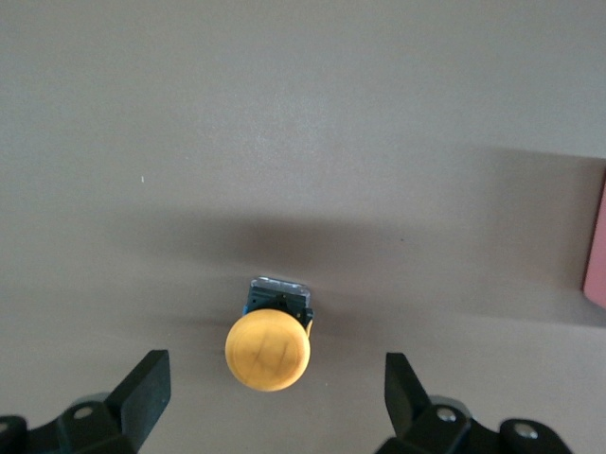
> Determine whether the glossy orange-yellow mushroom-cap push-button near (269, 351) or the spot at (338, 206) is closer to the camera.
The glossy orange-yellow mushroom-cap push-button near (269, 351).
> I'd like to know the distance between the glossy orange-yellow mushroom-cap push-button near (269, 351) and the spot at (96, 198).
Roughly 157 mm.
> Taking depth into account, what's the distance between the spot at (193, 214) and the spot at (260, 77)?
Roughly 96 mm.
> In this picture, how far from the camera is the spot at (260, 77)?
Roughly 227 mm.
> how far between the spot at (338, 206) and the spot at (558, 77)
Roughly 161 mm.
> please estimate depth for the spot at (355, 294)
Roughly 243 mm.
